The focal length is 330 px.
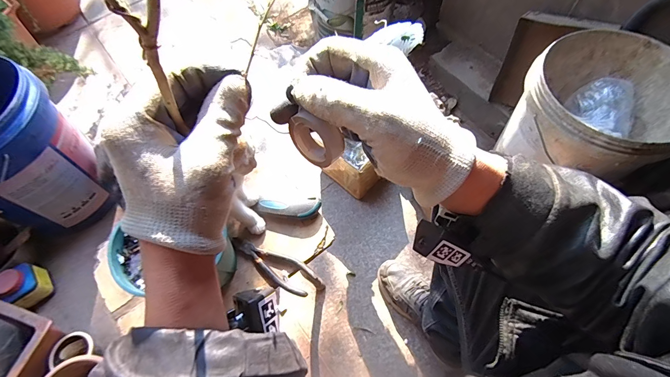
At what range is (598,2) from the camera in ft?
2.853

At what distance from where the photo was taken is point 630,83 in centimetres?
74.9

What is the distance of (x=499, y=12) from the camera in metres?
1.082

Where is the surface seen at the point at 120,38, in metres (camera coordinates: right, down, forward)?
(-0.849, -0.593, 1.306)

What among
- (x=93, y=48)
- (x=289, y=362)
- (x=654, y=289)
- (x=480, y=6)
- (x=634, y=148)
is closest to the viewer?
(x=289, y=362)

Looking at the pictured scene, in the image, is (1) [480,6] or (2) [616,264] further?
(1) [480,6]

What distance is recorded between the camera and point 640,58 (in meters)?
0.740

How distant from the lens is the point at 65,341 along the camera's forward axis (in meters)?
0.710

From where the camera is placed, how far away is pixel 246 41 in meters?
1.274

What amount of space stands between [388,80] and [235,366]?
202mm

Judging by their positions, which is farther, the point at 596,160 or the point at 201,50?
the point at 201,50

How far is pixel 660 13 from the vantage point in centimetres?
76.7

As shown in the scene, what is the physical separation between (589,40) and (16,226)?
4.668 ft

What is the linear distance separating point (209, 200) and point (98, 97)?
4.157 feet

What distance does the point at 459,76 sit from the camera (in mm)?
1171

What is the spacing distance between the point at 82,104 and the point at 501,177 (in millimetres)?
1375

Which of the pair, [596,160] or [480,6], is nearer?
[596,160]

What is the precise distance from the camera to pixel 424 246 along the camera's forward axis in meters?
0.283

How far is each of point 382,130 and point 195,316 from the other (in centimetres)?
16.6

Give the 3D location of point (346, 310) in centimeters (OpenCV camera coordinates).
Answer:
(2.7, 28.9, 78.6)

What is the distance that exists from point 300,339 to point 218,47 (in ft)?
3.655

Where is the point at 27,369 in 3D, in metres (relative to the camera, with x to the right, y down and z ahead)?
(-0.598, 0.352, 0.641)

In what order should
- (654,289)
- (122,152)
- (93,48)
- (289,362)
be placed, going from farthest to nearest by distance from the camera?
(93,48) > (654,289) > (289,362) > (122,152)
